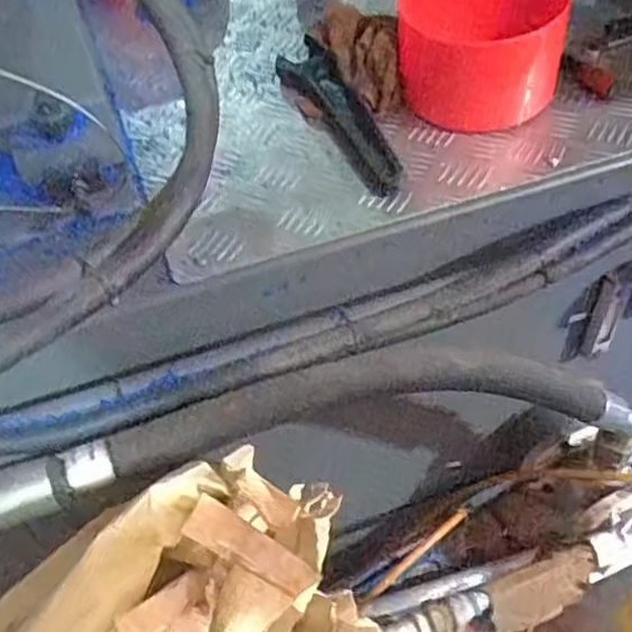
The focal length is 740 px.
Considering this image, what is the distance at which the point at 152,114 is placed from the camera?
0.854m

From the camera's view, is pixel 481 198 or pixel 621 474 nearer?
pixel 481 198

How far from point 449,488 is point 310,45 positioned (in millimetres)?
712

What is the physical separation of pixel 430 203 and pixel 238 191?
7.71 inches

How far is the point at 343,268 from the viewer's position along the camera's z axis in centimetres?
72.4

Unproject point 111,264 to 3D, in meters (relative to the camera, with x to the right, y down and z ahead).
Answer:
(-0.138, -0.035, 0.507)

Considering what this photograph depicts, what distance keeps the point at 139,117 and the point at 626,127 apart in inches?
21.01

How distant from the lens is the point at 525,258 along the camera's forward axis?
2.379 ft

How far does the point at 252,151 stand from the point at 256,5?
1.037 feet

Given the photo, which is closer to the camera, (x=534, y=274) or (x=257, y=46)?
(x=534, y=274)

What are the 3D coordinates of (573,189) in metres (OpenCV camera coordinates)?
(0.266, -0.131, 0.760)

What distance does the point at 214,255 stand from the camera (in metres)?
0.707

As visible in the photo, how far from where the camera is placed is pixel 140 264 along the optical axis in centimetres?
51.1

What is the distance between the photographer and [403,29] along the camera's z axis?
0.786m

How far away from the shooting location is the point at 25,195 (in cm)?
73.4

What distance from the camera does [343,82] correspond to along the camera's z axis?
829mm

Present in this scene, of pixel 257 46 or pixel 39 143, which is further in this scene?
pixel 257 46

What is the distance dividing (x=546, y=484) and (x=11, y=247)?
0.825 meters

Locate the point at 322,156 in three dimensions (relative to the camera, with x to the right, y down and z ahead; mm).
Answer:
(7, -167, 784)

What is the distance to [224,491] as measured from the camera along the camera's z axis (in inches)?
20.65

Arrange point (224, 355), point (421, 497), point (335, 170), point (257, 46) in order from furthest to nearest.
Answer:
point (421, 497) → point (257, 46) → point (335, 170) → point (224, 355)

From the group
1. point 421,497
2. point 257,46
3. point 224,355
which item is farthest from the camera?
point 421,497

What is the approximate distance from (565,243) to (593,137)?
14.8 centimetres
